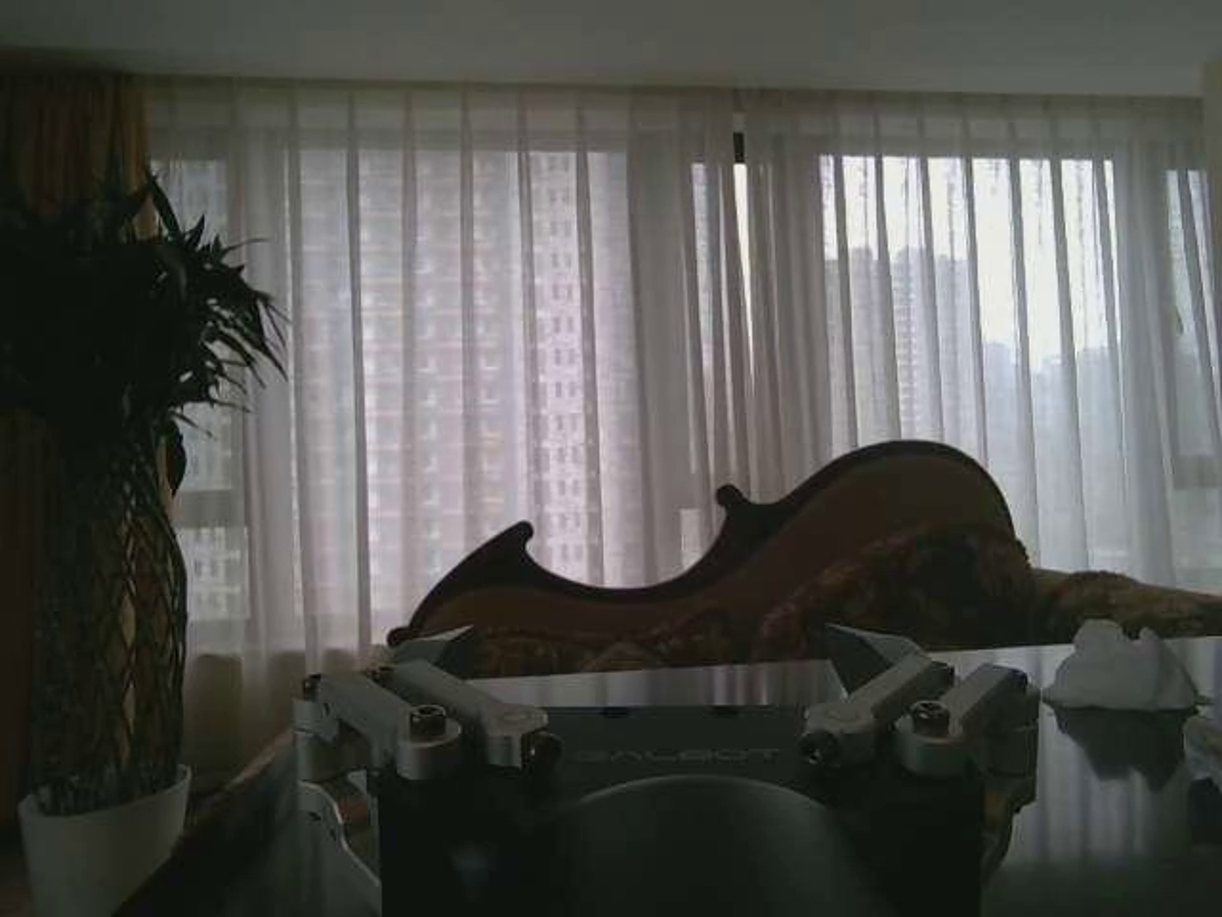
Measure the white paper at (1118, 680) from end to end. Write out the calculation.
Actual size ≈ 6.0 cm
Edges: (1118, 709), (1120, 628)
Apparent size = √((1120 − 1118)² + (709 − 628)²) = 81 px
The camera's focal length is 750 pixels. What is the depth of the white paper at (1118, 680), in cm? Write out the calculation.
Distance = focal length × actual size / apparent size = 750 × 6.0 / 81 = 55.6 cm
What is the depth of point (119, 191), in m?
1.636
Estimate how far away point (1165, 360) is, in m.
2.775
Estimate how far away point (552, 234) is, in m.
2.545
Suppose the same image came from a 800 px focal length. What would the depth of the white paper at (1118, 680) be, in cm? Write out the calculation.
Distance = focal length × actual size / apparent size = 800 × 6.0 / 81 = 59.3 cm
